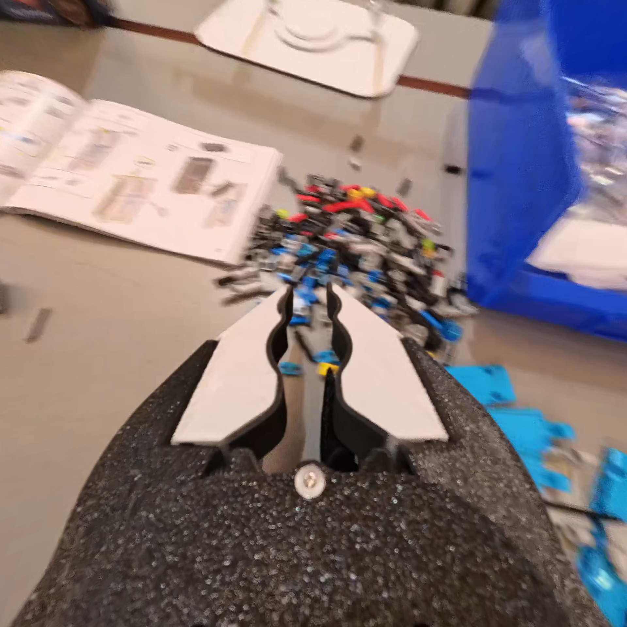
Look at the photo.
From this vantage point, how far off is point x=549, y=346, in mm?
189 millimetres
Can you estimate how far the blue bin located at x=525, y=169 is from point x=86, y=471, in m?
0.299 metres
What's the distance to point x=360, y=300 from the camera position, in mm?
185 millimetres
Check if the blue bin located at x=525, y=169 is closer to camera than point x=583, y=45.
Yes
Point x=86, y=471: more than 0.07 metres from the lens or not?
Yes
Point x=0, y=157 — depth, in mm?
205 millimetres
